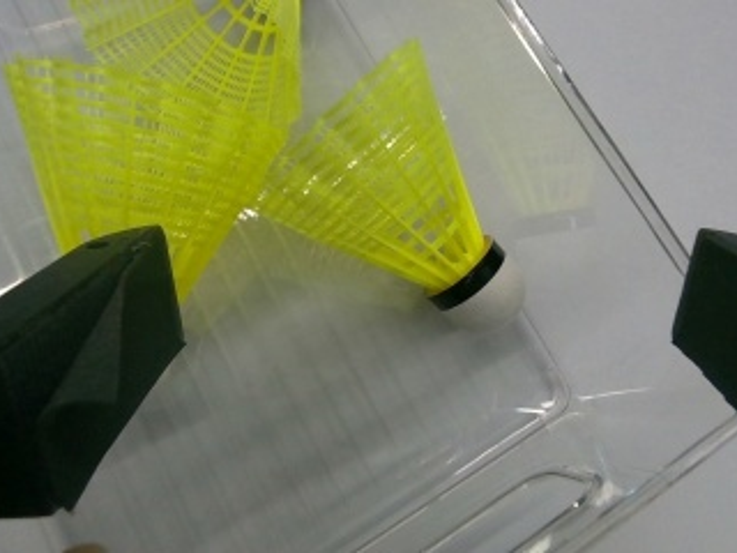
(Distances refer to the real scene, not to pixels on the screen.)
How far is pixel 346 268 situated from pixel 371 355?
0.03 meters

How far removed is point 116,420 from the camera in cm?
7.3

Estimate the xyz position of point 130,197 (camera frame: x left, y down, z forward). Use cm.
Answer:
(5.2, -1.8, 11.4)

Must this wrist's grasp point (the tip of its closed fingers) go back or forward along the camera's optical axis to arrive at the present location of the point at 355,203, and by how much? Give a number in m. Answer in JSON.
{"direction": "forward", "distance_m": 0.029}

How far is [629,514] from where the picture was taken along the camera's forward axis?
0.16 metres

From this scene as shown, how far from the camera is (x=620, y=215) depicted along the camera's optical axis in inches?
7.27

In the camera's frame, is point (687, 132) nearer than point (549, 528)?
No

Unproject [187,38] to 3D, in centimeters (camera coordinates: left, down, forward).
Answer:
(6.4, -8.4, 18.1)

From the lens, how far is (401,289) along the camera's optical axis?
0.552 feet

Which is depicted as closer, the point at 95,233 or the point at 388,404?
the point at 95,233

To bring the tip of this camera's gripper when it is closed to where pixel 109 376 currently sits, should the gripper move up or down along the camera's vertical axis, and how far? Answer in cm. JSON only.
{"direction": "down", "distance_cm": 1.9}

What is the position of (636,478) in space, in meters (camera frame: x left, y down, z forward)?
(-0.090, 0.068, 0.161)

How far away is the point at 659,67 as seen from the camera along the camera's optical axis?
205mm

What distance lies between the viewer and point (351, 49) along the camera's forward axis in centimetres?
18.9

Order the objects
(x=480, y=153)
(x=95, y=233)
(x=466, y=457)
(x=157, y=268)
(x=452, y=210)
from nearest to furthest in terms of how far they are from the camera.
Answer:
(x=157, y=268), (x=95, y=233), (x=452, y=210), (x=466, y=457), (x=480, y=153)

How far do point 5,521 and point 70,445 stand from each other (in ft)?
0.30

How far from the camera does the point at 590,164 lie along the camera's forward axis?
189mm

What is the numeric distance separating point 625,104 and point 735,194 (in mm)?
58

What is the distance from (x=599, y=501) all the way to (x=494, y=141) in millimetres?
131

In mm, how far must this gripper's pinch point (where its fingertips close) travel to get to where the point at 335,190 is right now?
40

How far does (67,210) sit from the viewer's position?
0.363 ft

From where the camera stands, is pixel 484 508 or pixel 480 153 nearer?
pixel 484 508

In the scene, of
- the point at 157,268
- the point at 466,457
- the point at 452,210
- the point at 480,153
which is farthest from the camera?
the point at 480,153

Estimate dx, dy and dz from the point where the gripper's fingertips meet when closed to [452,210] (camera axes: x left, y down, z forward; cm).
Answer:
(-1.1, -1.3, 2.9)

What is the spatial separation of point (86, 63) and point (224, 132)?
89 mm

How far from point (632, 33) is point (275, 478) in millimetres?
225

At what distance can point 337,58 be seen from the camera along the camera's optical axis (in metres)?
0.19
